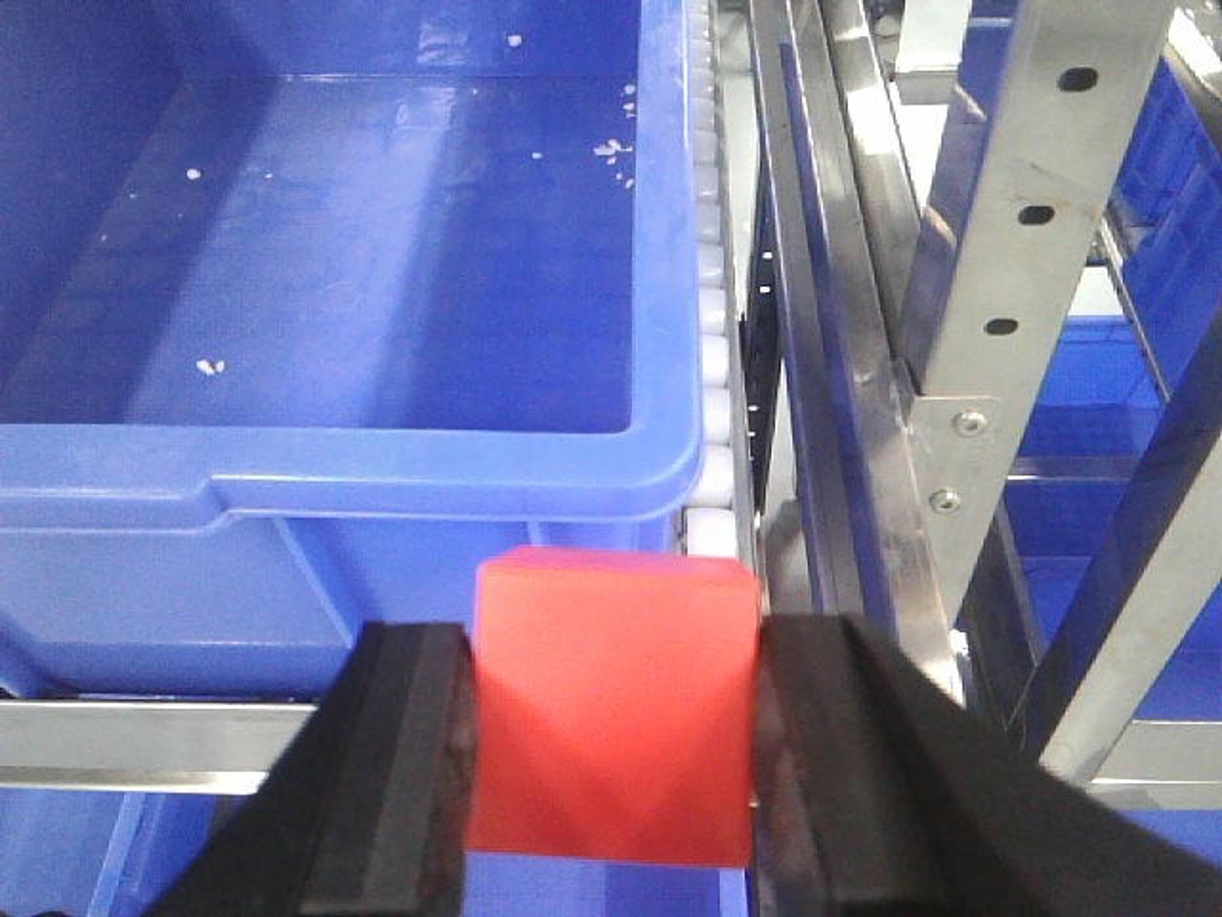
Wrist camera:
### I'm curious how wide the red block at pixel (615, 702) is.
0.032 m.

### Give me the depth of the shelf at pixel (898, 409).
0.423 m.

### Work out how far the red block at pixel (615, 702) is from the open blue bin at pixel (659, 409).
0.137 m.

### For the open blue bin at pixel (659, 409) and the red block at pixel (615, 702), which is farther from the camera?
The open blue bin.

